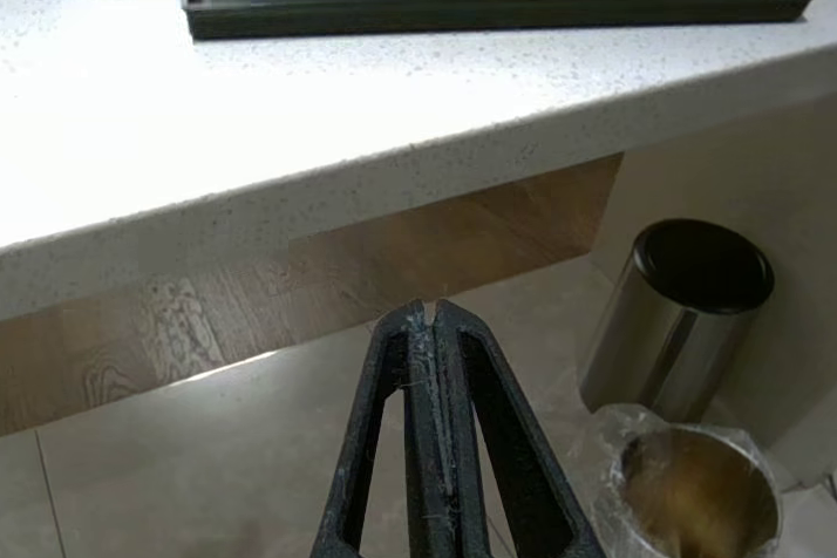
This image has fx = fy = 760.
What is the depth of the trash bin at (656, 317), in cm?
109.6
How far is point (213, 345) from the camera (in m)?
1.41
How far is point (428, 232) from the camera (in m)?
1.65
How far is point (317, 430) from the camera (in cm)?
128.9
